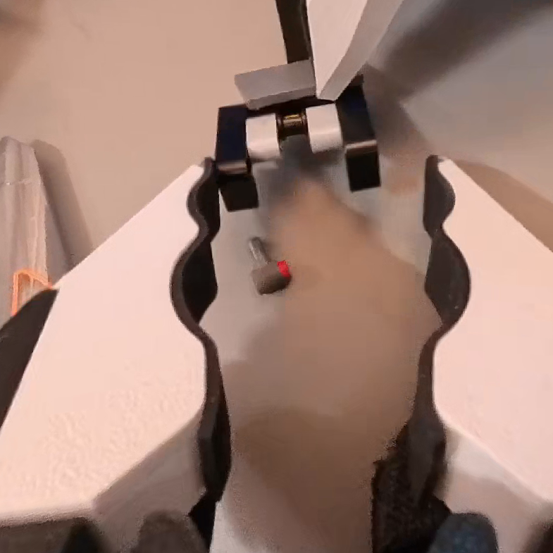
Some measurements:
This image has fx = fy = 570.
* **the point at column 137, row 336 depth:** 8.6 centimetres
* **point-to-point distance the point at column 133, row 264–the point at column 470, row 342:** 5.6 centimetres
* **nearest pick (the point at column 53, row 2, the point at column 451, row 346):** the point at column 451, row 346
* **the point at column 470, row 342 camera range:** 8.1 centimetres
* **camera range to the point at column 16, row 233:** 16.5 centimetres
